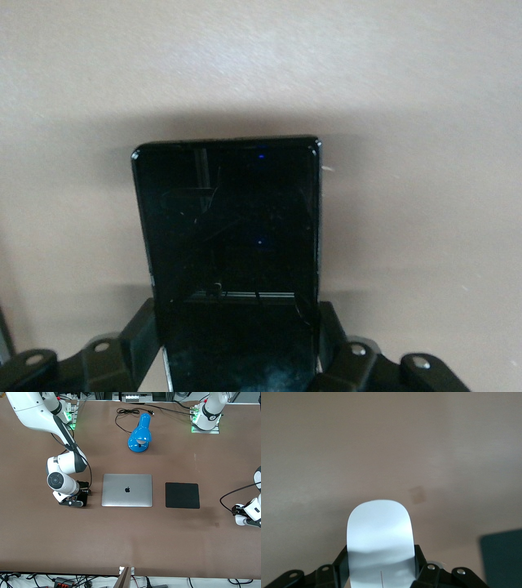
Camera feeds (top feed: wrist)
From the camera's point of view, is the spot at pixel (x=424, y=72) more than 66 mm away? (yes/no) yes
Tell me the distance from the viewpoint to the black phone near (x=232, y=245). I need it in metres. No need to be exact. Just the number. 0.12
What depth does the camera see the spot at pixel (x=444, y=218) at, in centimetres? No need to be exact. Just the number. 14
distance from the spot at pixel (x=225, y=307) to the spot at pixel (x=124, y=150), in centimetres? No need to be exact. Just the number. 8
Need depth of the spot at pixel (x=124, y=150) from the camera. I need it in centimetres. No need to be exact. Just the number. 14
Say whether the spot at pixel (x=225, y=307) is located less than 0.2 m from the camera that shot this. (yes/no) yes
